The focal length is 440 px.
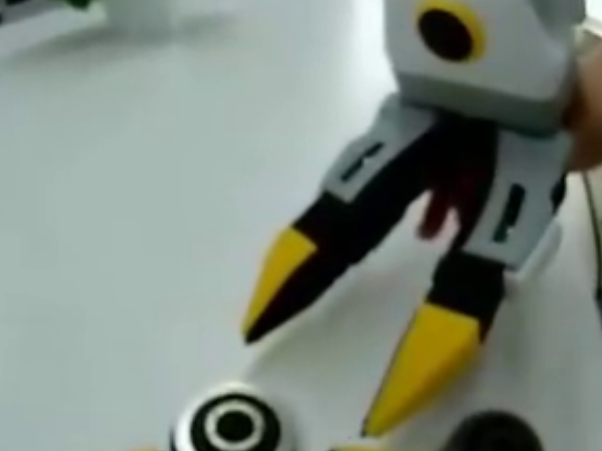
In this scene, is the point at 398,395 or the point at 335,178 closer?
the point at 398,395

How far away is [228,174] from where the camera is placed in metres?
0.307

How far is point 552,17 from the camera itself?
0.135 m

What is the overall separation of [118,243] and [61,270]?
0.037m

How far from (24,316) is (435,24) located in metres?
0.222

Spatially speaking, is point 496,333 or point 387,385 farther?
point 496,333

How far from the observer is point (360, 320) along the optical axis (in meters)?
0.208

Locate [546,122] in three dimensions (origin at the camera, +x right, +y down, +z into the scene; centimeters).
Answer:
(9.6, -4.0, 15.0)

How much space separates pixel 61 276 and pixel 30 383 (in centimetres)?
6.8

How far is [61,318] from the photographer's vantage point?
18.6 cm

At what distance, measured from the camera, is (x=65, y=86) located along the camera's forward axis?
1.486 feet

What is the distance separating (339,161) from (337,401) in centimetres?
10.4

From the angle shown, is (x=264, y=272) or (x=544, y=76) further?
(x=264, y=272)

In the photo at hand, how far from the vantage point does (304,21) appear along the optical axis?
82.8 cm

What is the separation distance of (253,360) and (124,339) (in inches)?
2.32

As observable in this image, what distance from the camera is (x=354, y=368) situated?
0.606 ft

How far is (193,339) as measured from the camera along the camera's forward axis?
188 millimetres

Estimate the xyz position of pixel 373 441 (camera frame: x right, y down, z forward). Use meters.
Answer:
(0.030, 0.083, 0.157)

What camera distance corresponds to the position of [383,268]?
240 millimetres

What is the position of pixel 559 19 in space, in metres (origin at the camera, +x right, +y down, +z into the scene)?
(0.100, -0.077, 0.135)

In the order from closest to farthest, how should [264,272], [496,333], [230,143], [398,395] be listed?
[398,395]
[264,272]
[496,333]
[230,143]

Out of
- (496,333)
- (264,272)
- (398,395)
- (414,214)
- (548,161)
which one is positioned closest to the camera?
(398,395)

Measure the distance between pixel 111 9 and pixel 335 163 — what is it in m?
0.639
